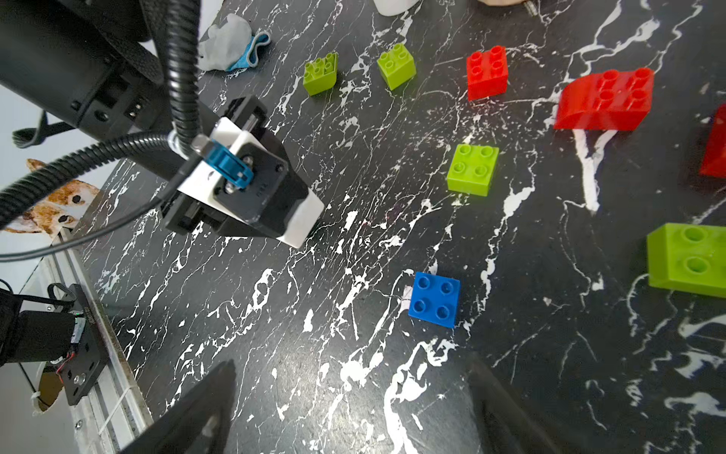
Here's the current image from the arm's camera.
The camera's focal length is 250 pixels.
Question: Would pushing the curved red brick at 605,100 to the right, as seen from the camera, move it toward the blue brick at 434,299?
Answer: No.

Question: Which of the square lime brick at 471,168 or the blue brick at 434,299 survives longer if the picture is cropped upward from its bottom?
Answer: The square lime brick.

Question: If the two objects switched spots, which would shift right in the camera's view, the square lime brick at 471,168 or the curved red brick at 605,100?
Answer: The square lime brick.

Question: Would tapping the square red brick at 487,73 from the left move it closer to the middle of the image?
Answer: No.

